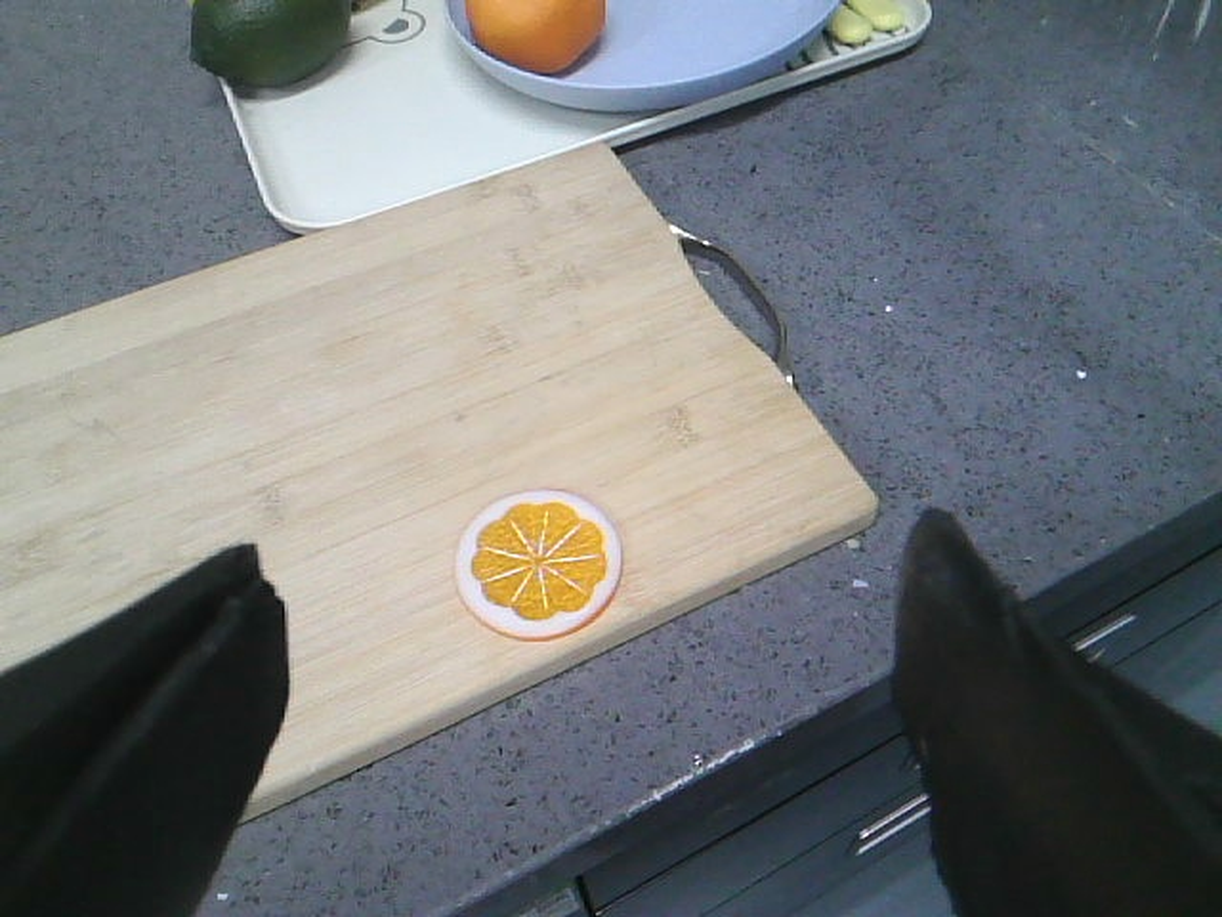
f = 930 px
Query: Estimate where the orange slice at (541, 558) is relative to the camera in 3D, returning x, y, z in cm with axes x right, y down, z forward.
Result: (-2.5, 5.0, 32.7)
